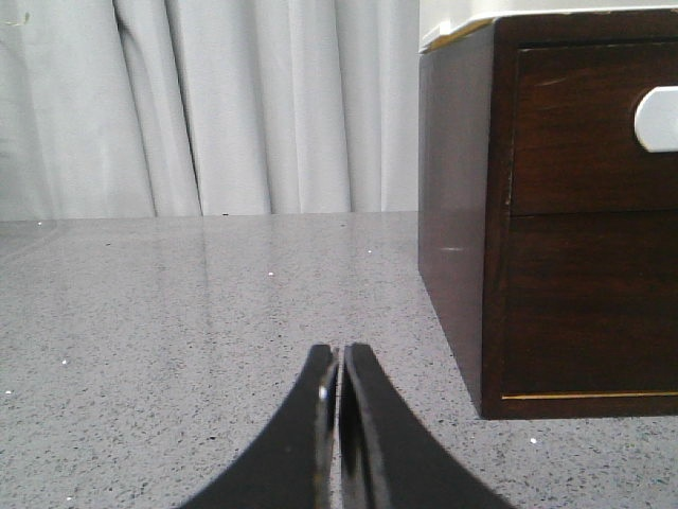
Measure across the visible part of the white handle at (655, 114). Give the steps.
Actual size ≈ 3.0 cm
Opposite edges: (655, 87), (655, 152)
Size in pixels = 152 - 87 = 65 px
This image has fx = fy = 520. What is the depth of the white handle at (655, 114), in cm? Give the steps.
Depth = focal length · actual size / size in pixels = 520 · 3.0 / 65 = 24.0 cm
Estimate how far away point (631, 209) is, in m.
0.262
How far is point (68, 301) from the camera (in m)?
0.488
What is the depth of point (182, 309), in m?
0.459
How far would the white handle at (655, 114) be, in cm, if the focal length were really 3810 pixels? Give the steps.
Depth = focal length · actual size / size in pixels = 3810 · 3.0 / 65 = 175.8 cm
